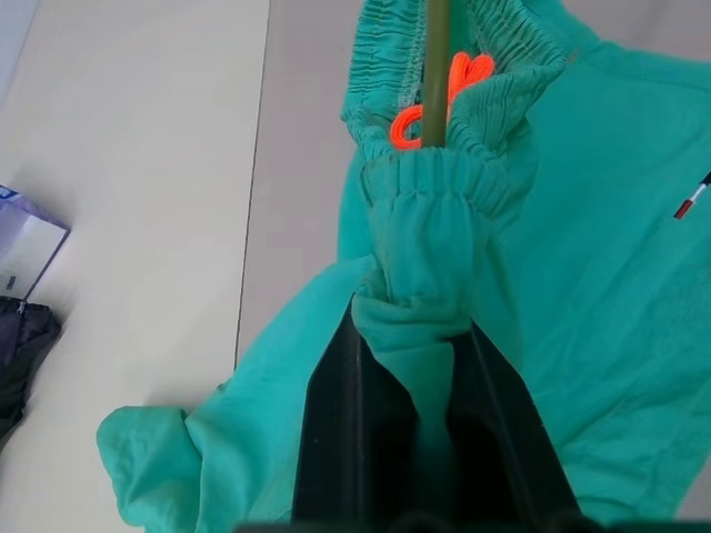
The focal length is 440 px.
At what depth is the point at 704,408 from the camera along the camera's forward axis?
0.191 meters

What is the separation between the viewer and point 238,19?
0.416 m

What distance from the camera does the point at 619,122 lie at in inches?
9.71

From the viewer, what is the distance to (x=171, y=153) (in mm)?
387

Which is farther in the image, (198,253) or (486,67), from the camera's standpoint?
(198,253)

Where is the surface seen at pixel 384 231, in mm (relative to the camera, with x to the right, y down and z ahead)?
(5, -6, 67)

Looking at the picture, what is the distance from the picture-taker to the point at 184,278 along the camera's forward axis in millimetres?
333

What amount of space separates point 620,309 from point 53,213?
0.482 m

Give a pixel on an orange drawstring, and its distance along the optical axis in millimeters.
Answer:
(459, 73), 107 millimeters

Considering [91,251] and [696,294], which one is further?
[91,251]

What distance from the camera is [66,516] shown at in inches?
11.84

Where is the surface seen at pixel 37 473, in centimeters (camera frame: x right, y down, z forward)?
(-23.9, 15.2, 32.4)

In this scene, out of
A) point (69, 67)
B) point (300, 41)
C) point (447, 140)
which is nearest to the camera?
point (447, 140)

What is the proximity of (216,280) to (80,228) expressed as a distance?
0.586 feet

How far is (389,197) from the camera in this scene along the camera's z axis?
68mm

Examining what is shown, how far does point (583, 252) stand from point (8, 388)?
41.8cm

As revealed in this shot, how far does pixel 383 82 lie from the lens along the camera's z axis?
124mm

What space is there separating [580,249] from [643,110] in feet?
0.297

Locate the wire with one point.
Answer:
(436, 57)
